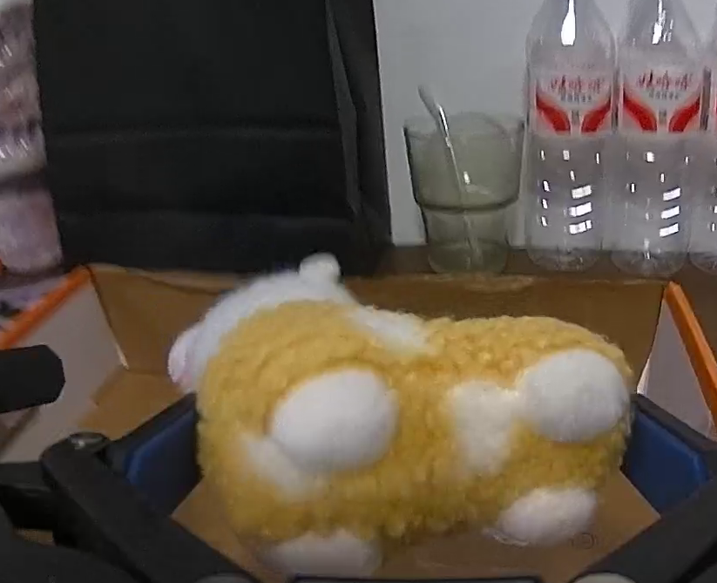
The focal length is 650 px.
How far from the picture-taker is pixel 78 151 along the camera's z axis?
18.11 inches

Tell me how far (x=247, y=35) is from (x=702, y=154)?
31.9 cm

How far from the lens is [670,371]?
268 mm

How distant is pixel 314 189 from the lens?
0.420 meters

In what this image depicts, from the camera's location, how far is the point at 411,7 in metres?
0.457

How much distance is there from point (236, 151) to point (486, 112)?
195 mm

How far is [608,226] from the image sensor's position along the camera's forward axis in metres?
0.456

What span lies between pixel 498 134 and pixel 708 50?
0.549 ft

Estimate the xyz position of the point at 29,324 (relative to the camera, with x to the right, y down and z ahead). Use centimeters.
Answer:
(-18.1, 2.0, 32.4)

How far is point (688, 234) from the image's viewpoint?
0.440m

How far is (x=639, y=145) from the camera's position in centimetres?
40.5

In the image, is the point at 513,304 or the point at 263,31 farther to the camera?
the point at 263,31

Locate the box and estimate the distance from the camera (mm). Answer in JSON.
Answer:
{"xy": [693, 343], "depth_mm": 248}

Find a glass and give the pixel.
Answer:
(468, 187)

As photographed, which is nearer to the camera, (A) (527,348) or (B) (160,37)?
(A) (527,348)

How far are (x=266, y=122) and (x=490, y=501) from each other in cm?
34.3

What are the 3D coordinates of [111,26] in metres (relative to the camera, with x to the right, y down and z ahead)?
(-0.182, -0.186, 0.414)

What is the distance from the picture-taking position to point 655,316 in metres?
0.292
